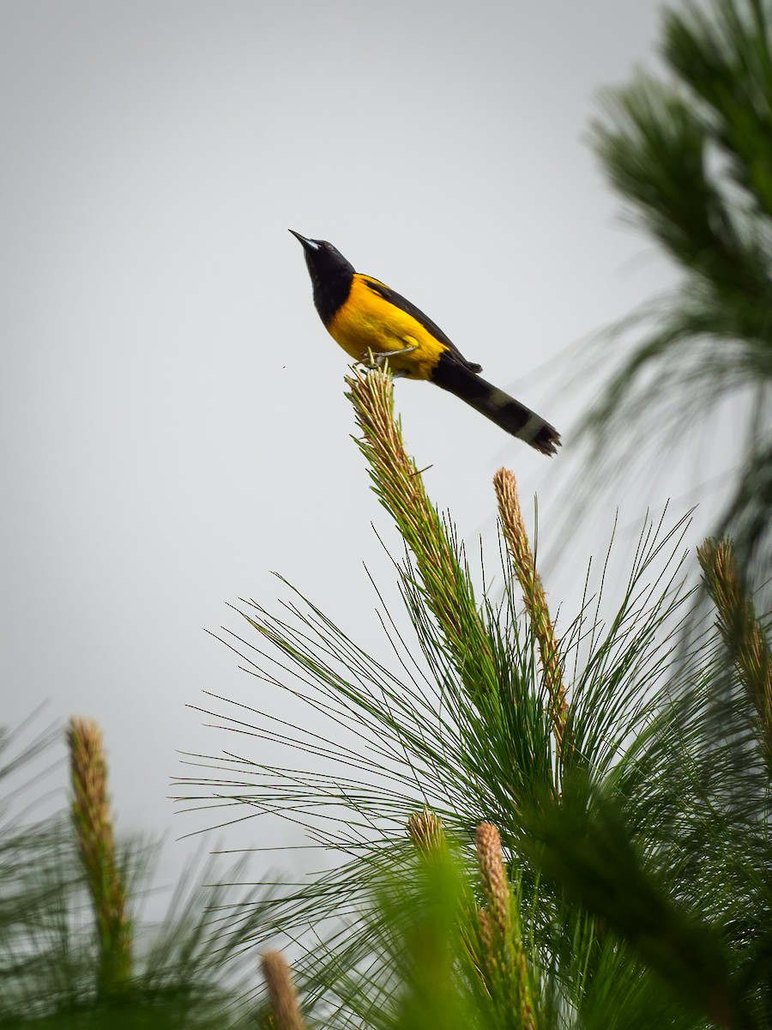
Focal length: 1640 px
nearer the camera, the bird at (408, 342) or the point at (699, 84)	point at (699, 84)
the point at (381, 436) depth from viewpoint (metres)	0.624
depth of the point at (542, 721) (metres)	0.583
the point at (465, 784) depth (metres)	0.585
